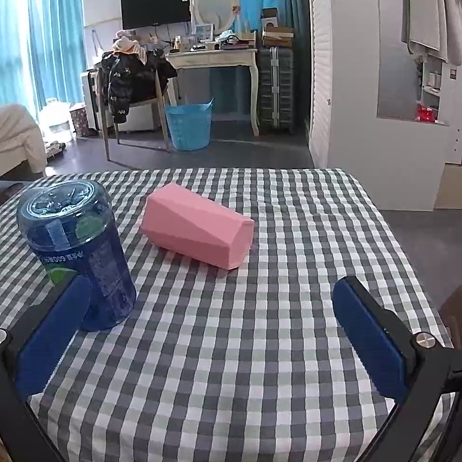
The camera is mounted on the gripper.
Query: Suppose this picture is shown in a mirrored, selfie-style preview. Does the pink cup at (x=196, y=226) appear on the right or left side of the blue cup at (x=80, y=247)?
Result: Left.
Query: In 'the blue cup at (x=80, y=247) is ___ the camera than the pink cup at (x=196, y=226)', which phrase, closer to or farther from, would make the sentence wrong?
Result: Farther from.
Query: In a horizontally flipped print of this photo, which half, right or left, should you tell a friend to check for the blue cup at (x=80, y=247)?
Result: Right.
